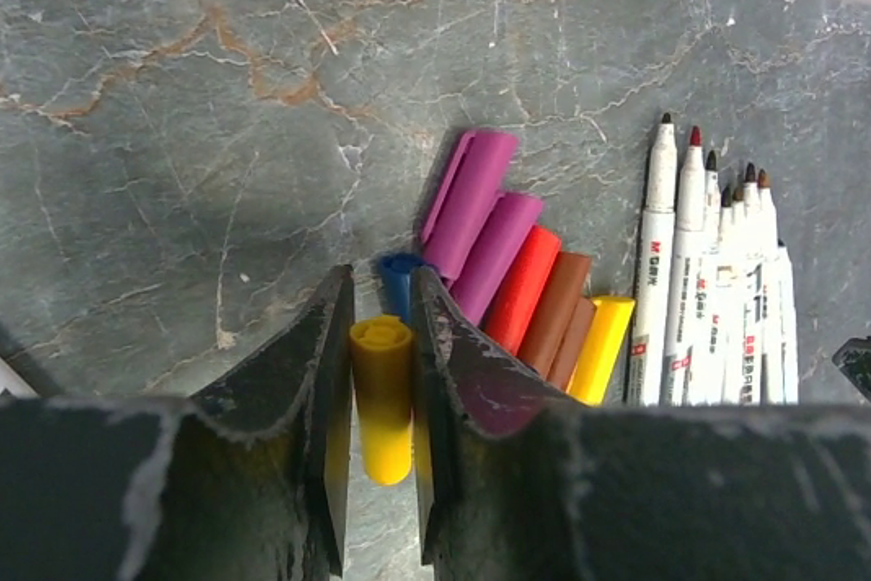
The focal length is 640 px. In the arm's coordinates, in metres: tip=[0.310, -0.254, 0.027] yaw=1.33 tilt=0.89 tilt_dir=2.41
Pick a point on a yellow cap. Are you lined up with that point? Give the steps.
Yellow cap: at (385, 379)
Where the gripper would land if it went straight down: (352, 267)
Offset right in the image ≈ -0.013 m (measured in the arm's xy plane; from this camera angle, the point appears right of the landing spot)
Offset up in the image ≈ -0.013 m
Image right, in the arm's axes = (cos(yaw), sin(yaw)) = (cos(1.33), sin(1.33)) = (0.238, 0.971)
Image up, in the arm's axes = (-sin(yaw), cos(yaw)) = (-0.971, 0.238)
Move = offset right × image right + offset up × image up = -0.013 × (0.238, 0.971) + (-0.013) × (-0.971, 0.238) = (0.010, -0.016) m
Target = tip + move = (0.310, -0.254) + (0.010, -0.016) = (0.320, -0.270) m
Length of the move = √(0.010² + (-0.016)²) = 0.019 m
Lined up (within 0.02 m)? 0.019 < 0.02, so yes
